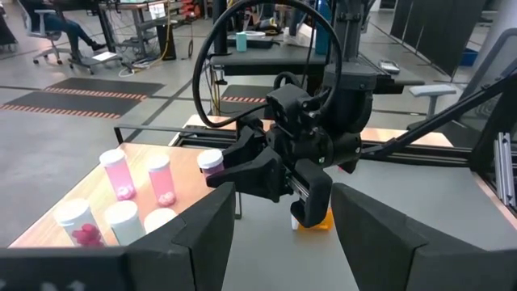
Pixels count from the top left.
Does nudging the bottle near (111,158) toward the right edge of the picture mean closing in on the white cap near (211,157) sideways?
A: yes
B: no

A

If the bottle near (111,158) and the white cap near (211,157) swapped places, would the bottle near (111,158) end up farther right in the picture?
A: no
B: yes

B

